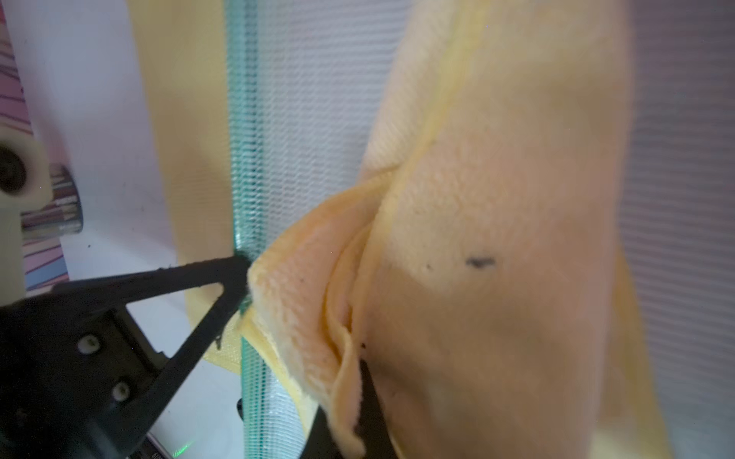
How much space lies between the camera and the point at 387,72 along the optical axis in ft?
0.266

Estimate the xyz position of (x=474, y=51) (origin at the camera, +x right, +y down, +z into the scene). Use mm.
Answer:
(28, -39, 61)

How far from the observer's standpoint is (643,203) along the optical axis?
65 millimetres

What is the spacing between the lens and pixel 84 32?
21.1 centimetres

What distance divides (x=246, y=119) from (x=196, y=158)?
2.63 inches

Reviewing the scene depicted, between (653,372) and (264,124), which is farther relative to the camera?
(264,124)

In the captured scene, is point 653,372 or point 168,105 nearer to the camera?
point 653,372

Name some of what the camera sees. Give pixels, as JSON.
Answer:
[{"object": "cloth", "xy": [497, 199]}]

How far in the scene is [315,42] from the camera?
95mm

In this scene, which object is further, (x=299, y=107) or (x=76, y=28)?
(x=76, y=28)

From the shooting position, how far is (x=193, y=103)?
153 millimetres

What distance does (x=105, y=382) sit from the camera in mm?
110

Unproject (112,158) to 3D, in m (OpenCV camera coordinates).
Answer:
(-0.221, -0.058, 0.230)

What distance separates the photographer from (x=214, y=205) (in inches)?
6.41

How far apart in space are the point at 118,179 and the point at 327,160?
24.4cm

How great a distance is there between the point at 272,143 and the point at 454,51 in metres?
0.079

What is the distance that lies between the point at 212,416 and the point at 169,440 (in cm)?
12.8

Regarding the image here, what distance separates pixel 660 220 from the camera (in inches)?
2.56
